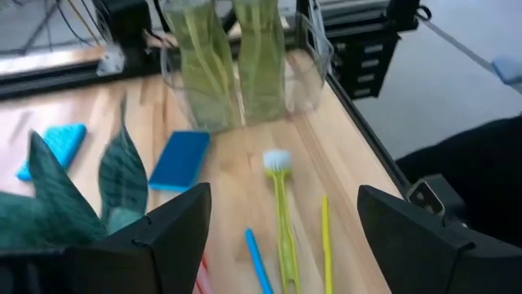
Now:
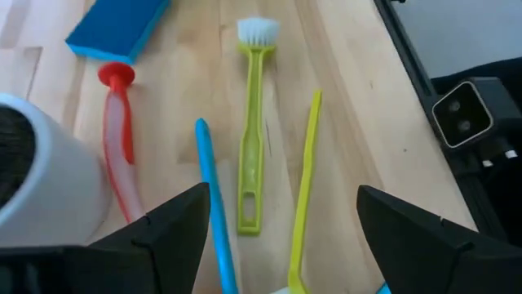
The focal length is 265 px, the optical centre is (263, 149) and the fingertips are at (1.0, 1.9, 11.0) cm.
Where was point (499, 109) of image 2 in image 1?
[446, 197]
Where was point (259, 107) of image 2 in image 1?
[287, 213]
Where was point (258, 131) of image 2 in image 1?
[288, 231]
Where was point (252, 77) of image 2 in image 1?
[278, 192]
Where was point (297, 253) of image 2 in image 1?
out of view
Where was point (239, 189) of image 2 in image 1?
[283, 277]
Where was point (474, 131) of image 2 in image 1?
[435, 212]
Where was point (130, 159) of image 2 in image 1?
[204, 264]
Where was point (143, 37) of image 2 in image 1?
[197, 170]
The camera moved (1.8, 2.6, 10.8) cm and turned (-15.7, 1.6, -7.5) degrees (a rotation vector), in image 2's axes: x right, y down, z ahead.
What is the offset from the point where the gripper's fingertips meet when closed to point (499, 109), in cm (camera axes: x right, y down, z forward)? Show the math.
Same point in image 1: (446, 197)
Lens distortion: small
Corrected for the turn = (446, 197) rotated by (15.7, -1.6, 7.5) degrees = (428, 146)
Shift in x = 428 - 499 = -71 px
Pixels from centre = 428 - 263 = 165 px
Depth = (focal length * move right - pixels from centre * move ahead) / shift = (265 * 1.8 - 165 * 10.8) / (-71) = (477 - 1782) / (-71) = -1305 / (-71) = 18.4 cm
Right of the camera ≈ 16.7 cm
Down from the camera ≈ -2.8 cm
Offset = (right, down, depth) - fingertips = (16.7, -2.8, 18.4) - (1.0, 1.9, 11.0) = (15.7, -4.7, 7.4) cm
If I closed now, would that point be between the fingertips? no
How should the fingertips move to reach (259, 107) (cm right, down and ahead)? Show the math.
Same point in image 1: (287, 213)
Lens distortion: small
Corrected for the turn = (287, 213) rotated by (15.7, -1.6, 7.5) degrees = (275, 141)
Shift in y = 141 - 107 = 34 px
Pixels from centre = 141 - 149 = -8 px
Depth = (focal length * move down - pixels from centre * move ahead) / shift = (265 * 2.6 - (-8) * 10.8) / 34 = (689 - (-86.4)) / 34 = 775.4 / 34 = 22.8 cm
Right of the camera = (x - centre x) * depth / focal length = (259 - 263) * 22.8 / 265 = -0.3 cm
Down from the camera = (y - centre y) * depth / focal length = (107 - 149) * 22.8 / 265 = -3.6 cm
Offset = (right, down, depth) - fingertips = (-0.3, -3.6, 22.8) - (1.0, 1.9, 11.0) = (-1.3, -5.5, 11.8) cm
If I closed now, would that point be between the fingertips? no
